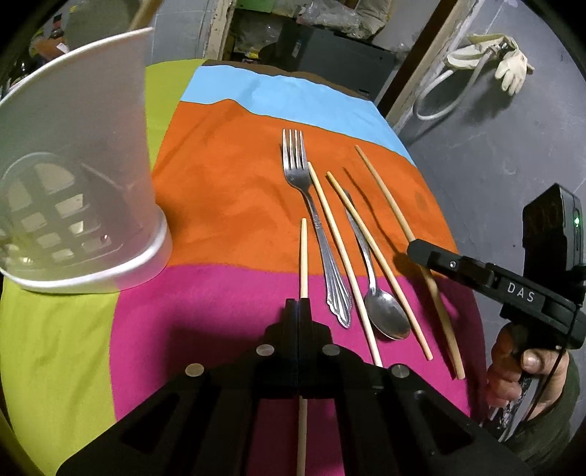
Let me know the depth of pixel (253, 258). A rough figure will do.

The camera is 15 centimetres from pixel (253, 258).

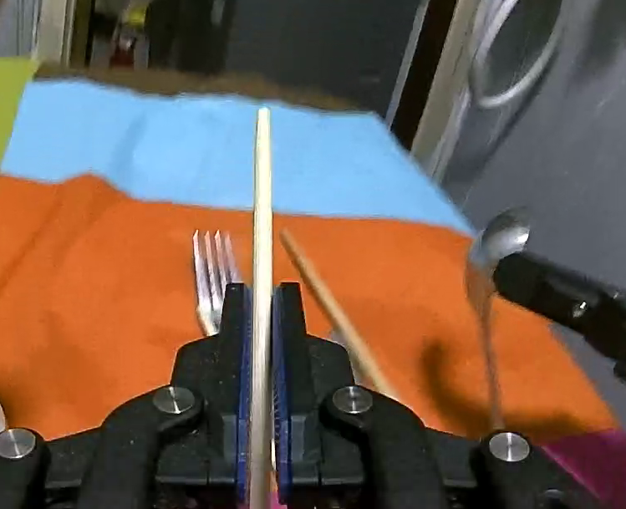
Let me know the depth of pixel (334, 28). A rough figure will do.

The camera is 113 centimetres from pixel (334, 28).

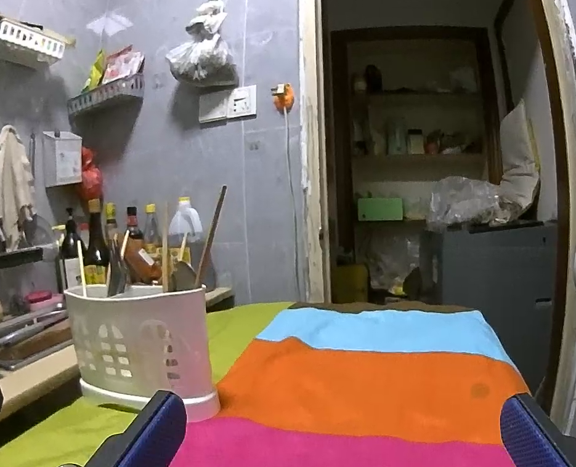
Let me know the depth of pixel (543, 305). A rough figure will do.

The camera is 112 centimetres from pixel (543, 305).

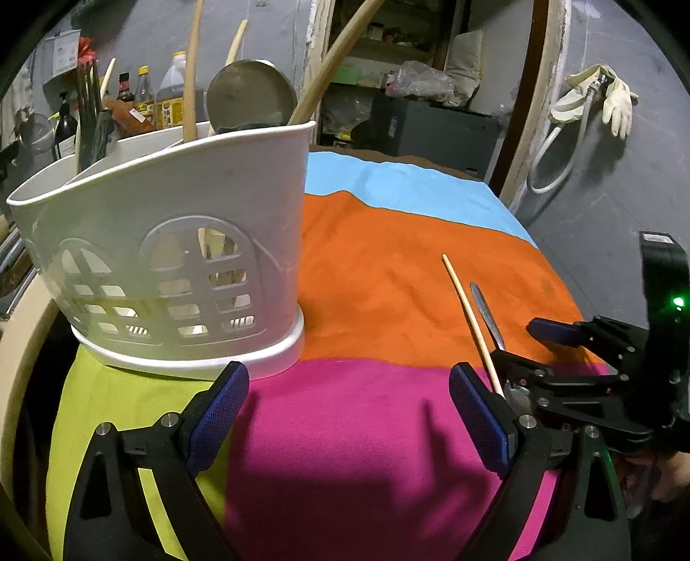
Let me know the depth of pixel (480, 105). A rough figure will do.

The camera is 104 centimetres from pixel (480, 105).

